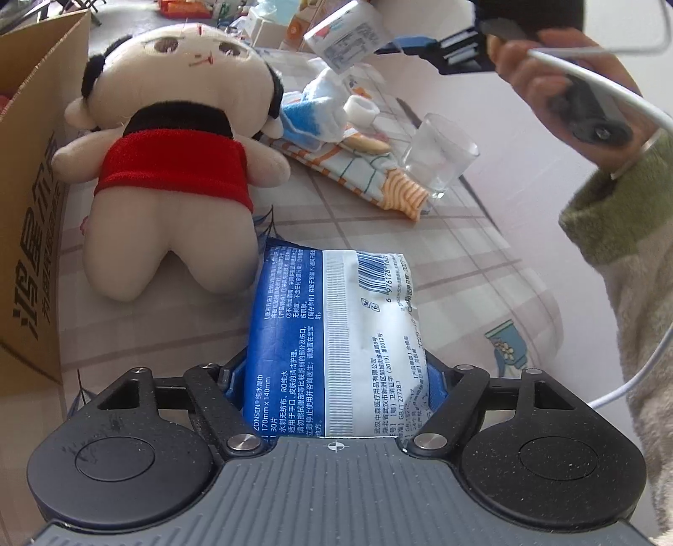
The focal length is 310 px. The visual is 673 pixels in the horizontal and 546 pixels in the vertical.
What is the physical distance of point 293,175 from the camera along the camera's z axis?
26.5 centimetres

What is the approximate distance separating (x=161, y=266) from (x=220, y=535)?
16.2 centimetres

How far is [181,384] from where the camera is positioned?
86 millimetres

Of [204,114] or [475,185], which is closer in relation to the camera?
[204,114]

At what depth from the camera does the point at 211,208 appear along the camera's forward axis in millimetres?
147

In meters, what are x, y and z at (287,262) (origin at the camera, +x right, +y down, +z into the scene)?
(-0.022, -0.006, 0.132)

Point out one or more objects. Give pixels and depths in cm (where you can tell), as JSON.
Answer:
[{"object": "brown cardboard box", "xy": [33, 210]}, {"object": "red-shirted plush doll", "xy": [168, 168], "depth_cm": 13.0}, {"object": "clear glass", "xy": [437, 162]}, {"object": "blue-and-white wipes pack", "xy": [336, 336], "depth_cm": 11.4}]

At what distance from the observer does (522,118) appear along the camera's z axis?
46.2 centimetres

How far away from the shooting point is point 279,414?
0.09 meters

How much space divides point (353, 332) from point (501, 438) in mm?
68

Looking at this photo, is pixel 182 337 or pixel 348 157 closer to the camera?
pixel 182 337

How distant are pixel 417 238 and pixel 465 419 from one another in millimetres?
234

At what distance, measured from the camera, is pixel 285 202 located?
0.795ft

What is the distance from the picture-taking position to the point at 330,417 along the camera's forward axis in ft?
0.31

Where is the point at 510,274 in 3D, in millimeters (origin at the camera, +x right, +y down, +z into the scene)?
(192, -2, 322)

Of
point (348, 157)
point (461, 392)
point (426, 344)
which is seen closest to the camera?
point (461, 392)

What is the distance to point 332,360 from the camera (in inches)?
4.25
